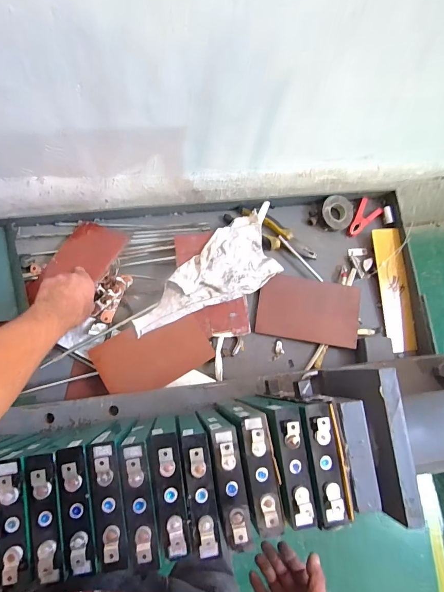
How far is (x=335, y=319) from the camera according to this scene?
28.96 inches

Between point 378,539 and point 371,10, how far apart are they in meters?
1.738

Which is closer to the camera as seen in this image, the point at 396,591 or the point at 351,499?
the point at 351,499

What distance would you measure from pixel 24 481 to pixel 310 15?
1060 millimetres

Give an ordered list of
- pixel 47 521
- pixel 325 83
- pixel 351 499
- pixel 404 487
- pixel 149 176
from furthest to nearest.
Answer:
pixel 149 176 > pixel 325 83 > pixel 404 487 > pixel 351 499 > pixel 47 521

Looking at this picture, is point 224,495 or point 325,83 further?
point 325,83

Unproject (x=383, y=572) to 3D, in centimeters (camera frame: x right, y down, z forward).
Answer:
(64.8, 111.6, 130.2)

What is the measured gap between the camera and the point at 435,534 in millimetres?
1375

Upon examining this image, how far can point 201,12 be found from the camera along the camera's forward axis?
2.638 ft

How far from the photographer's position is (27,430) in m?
0.532

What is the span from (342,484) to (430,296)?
1534 mm

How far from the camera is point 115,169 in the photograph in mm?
1251

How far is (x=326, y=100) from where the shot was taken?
1.108m

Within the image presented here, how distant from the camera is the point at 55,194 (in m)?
1.279

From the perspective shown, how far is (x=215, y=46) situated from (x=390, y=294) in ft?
2.372

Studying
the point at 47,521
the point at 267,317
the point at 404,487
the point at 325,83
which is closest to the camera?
the point at 47,521

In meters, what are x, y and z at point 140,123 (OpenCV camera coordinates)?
(-0.251, -0.513, 1.048)

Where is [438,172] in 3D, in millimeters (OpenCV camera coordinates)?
(883, -495, 1489)

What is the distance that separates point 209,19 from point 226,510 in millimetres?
977

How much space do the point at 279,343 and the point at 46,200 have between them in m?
1.076

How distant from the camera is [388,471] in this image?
1.450 feet

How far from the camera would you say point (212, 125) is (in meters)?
1.101

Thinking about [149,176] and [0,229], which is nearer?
[0,229]
